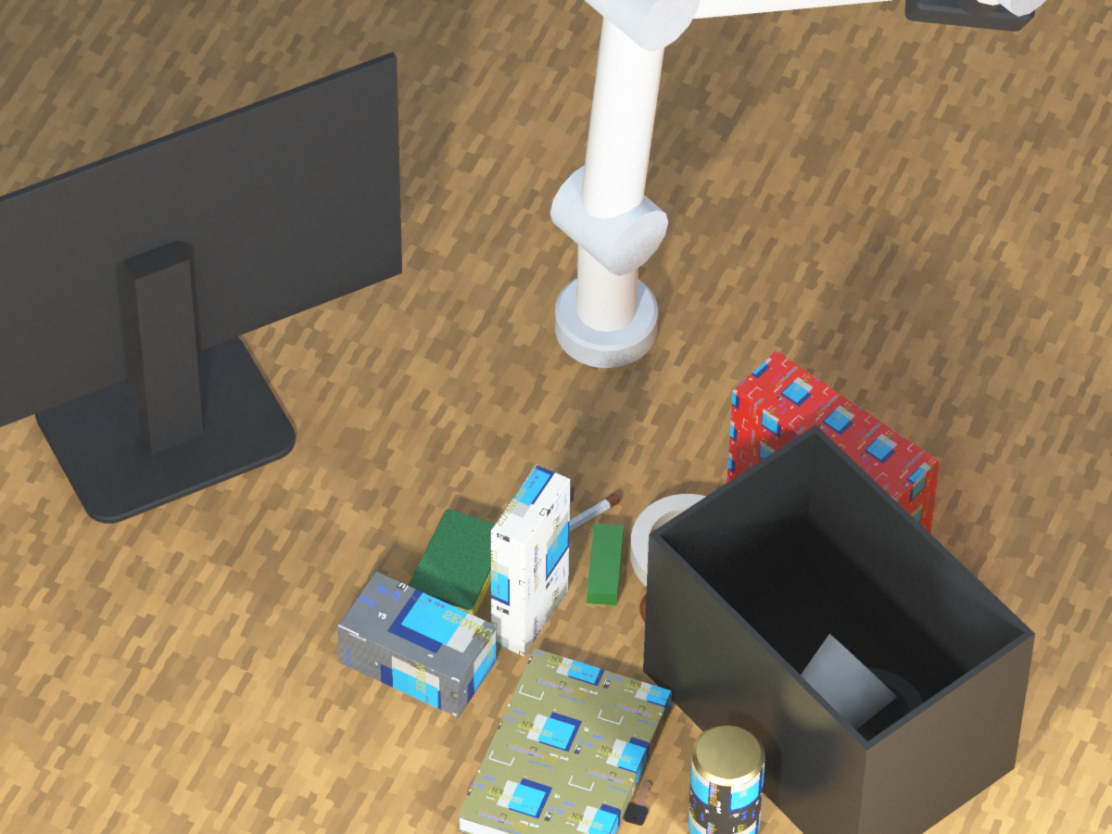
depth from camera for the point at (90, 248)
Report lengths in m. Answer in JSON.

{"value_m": 4.46}

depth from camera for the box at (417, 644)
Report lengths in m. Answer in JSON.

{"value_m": 4.50}

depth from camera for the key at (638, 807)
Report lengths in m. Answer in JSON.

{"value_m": 4.46}

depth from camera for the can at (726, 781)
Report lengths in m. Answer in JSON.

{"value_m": 4.34}

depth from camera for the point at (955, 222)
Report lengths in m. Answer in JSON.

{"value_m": 4.90}

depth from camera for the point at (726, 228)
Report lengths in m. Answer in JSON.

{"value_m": 4.89}

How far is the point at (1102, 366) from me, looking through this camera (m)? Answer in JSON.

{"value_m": 4.79}

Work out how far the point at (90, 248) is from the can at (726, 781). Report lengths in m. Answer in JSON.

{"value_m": 0.76}

